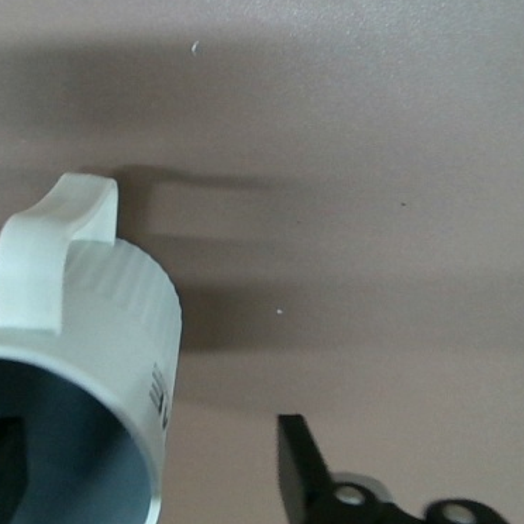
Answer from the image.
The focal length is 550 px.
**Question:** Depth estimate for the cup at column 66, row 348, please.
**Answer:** 0.145 metres

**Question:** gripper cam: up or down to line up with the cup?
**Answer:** Up

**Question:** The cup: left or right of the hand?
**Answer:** Left

